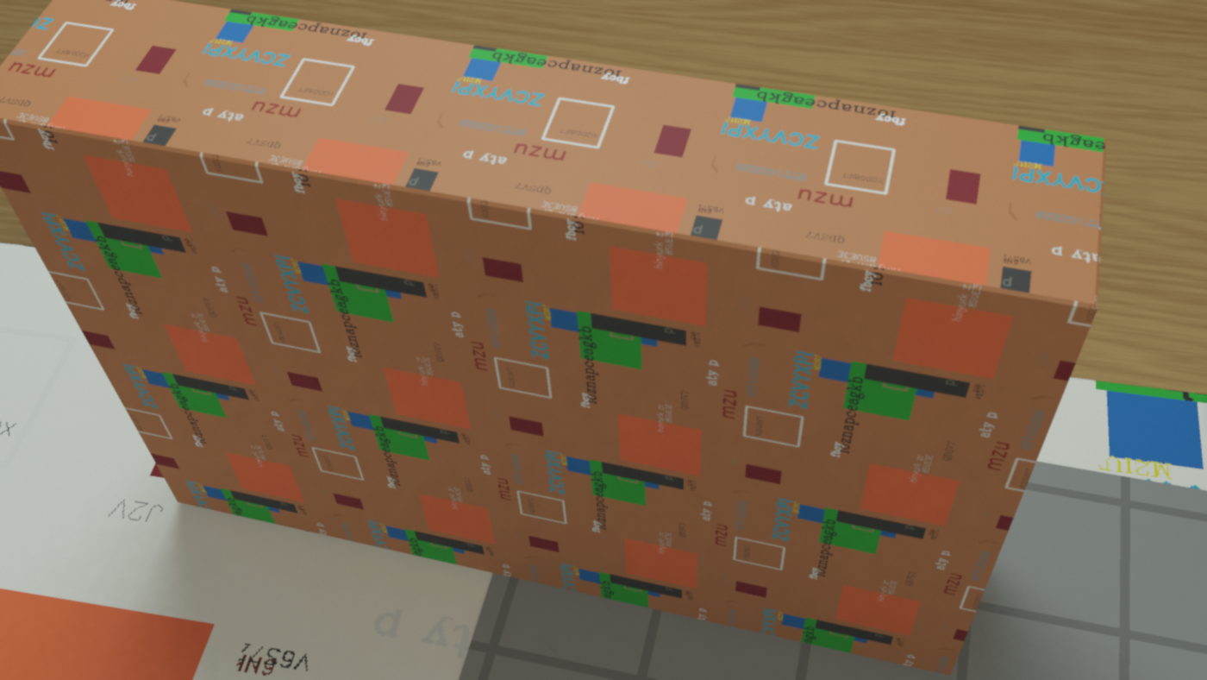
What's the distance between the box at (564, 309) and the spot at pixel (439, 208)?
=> 1.7 inches
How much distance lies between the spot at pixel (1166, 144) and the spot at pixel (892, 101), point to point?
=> 12.5 inches
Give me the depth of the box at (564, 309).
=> 13.7 inches
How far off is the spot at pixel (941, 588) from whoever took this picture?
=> 16.0 inches
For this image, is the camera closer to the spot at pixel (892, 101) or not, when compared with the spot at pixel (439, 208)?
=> no
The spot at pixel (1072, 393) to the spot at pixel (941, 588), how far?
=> 5.8 inches
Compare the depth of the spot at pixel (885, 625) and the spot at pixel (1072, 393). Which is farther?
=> the spot at pixel (1072, 393)
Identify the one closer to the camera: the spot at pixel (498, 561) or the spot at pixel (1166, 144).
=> the spot at pixel (498, 561)
